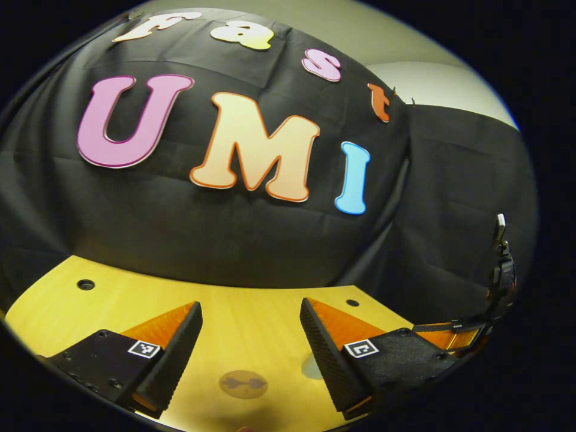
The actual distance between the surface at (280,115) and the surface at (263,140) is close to 11.4 centimeters.
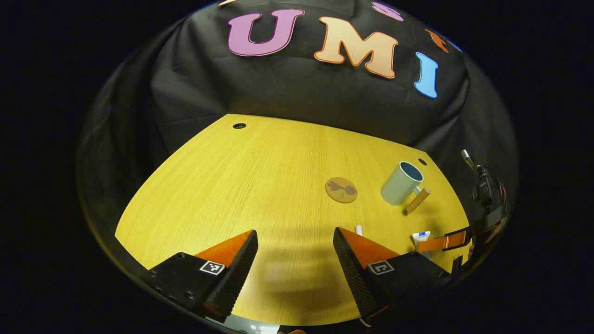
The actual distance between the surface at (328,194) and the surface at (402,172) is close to 17.9 centimeters.
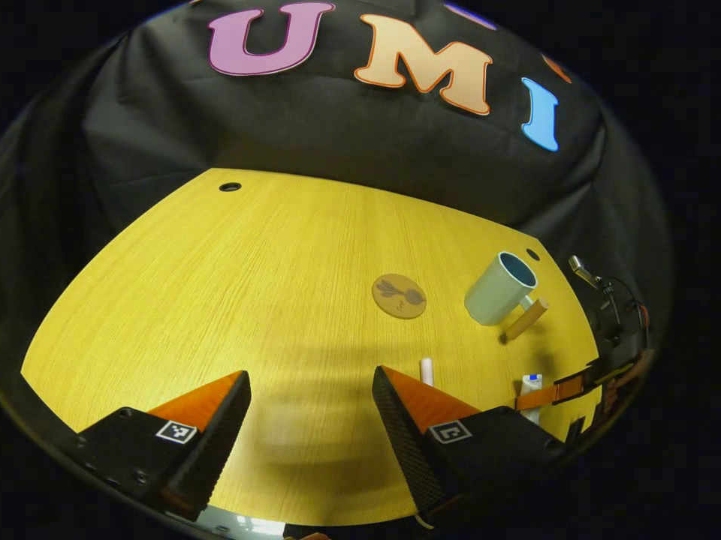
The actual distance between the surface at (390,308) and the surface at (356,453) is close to 20.4 centimeters.
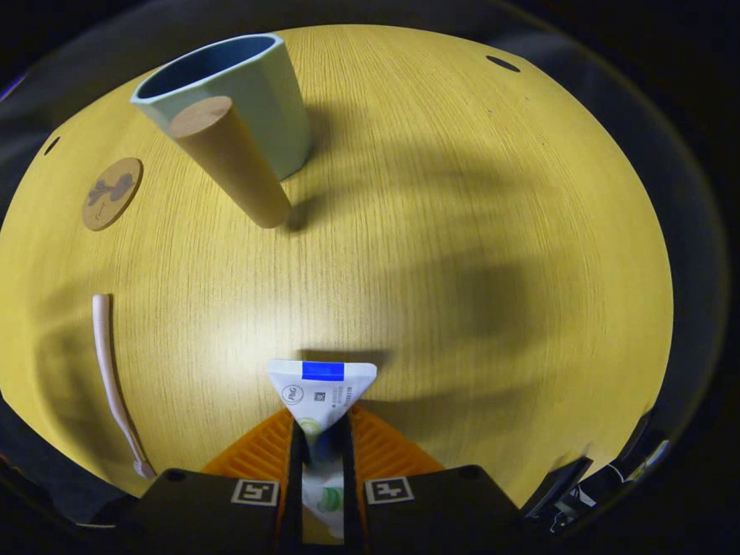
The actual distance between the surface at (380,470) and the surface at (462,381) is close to 6.6 centimeters.
